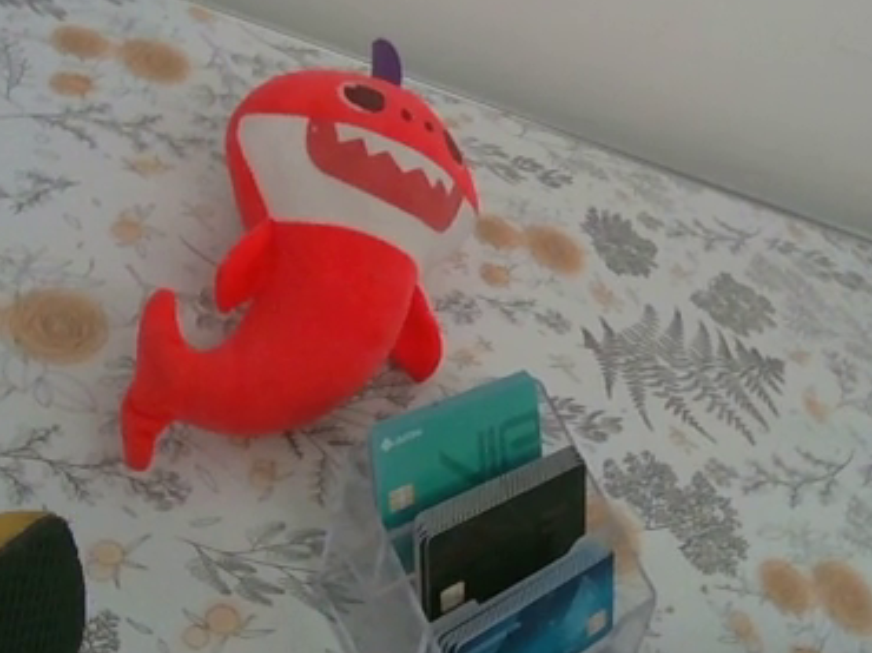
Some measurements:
Scanning the photo from top to bottom, do you reach the teal card at [444, 449] before the red shark plush?
A: yes
B: no
-> B
If this photo were rotated 180 degrees, which would then sit nearer the bottom edge, the teal card at [444, 449] or the red shark plush?
A: the teal card
B: the red shark plush
-> B
